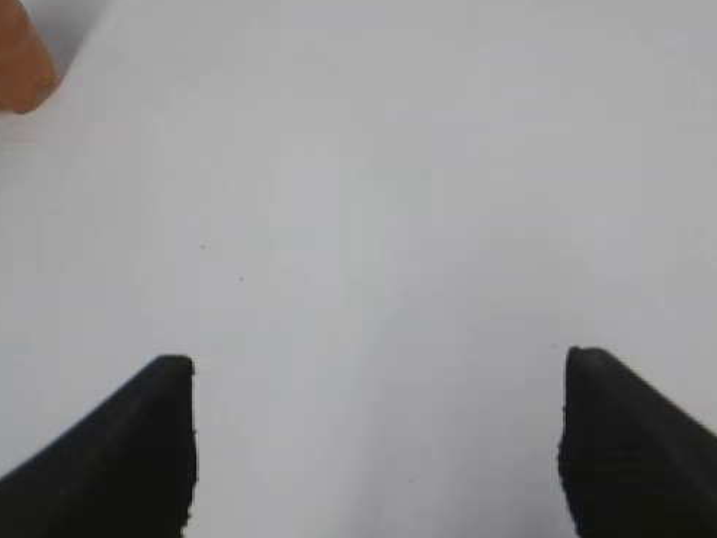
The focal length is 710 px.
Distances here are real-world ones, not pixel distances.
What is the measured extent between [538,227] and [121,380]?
0.24m

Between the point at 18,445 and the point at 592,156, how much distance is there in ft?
1.18

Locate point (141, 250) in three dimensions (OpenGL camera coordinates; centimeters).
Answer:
(-12.3, 1.0, -41.3)

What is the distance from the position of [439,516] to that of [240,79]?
321 millimetres

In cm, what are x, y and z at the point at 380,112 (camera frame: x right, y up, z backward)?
(1.5, 10.5, -47.5)

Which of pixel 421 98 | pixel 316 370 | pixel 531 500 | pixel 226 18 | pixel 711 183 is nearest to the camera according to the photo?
pixel 531 500

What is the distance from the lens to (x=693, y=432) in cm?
8.9

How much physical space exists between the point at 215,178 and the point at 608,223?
239mm

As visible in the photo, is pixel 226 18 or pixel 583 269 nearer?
pixel 583 269

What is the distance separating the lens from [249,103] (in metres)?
0.48

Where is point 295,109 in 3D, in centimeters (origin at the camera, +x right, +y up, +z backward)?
(-4.2, 10.6, -47.8)

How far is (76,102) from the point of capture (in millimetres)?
484

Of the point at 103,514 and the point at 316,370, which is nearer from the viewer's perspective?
the point at 103,514

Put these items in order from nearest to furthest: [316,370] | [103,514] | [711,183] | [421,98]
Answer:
[103,514] → [316,370] → [711,183] → [421,98]

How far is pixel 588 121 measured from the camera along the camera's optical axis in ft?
1.53

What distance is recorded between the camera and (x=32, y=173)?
1.469 ft

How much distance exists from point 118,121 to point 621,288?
33.1 centimetres

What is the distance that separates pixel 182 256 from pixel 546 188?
0.724 ft

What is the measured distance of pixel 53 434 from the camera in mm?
351

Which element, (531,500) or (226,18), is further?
(226,18)

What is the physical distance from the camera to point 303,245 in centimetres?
41.3

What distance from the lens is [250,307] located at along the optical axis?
0.39m

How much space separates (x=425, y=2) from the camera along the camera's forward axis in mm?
544
